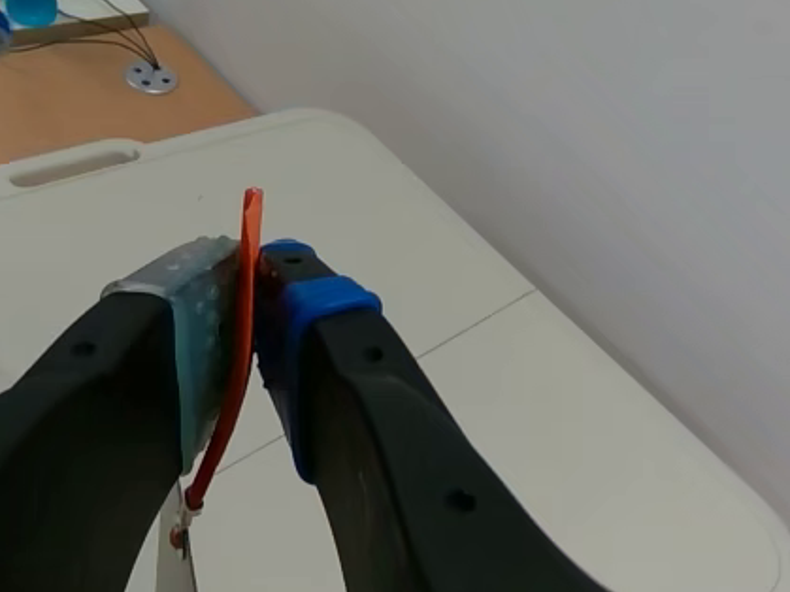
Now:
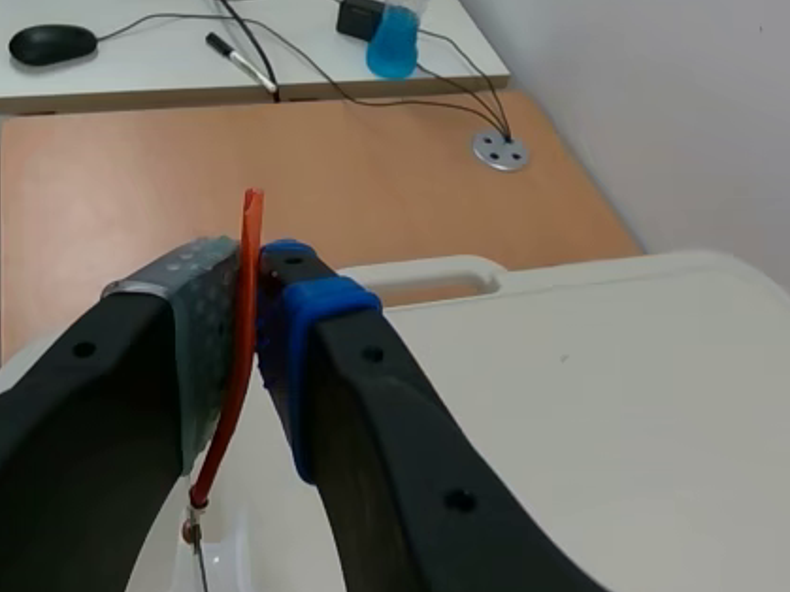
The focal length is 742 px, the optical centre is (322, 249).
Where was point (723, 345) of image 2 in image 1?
[321, 170]
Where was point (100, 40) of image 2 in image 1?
out of view
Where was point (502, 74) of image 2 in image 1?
[142, 12]
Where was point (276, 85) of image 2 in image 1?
out of view
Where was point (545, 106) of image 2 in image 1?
[185, 34]
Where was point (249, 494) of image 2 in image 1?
out of view
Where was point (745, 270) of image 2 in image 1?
[333, 117]
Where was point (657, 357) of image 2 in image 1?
[272, 185]
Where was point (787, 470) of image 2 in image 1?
[372, 242]
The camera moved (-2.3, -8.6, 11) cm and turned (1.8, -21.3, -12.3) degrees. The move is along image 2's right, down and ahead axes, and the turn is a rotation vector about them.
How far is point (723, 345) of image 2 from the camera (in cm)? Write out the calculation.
In image 1: (321, 170)
Lens distortion: small
With the camera's turn undone = (321, 170) rotated by (-1.8, 21.3, 12.3) degrees = (624, 221)
Disparity in y = 221 − 345 = -124 px
Pixels from centre = 221 − 249 = -28 px
Depth = (focal length × move down − pixels from centre × move ahead) ÷ disparity = (742 × (-8.6) − (-28) × 11) ÷ (-124) = (-6381.2 − (-308)) ÷ (-124) = -6073.2 ÷ (-124) = 49.0 cm
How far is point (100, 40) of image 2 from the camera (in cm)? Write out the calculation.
In image 1: out of view, so can't triangulate
Depth by eye ≈ 93.5 cm
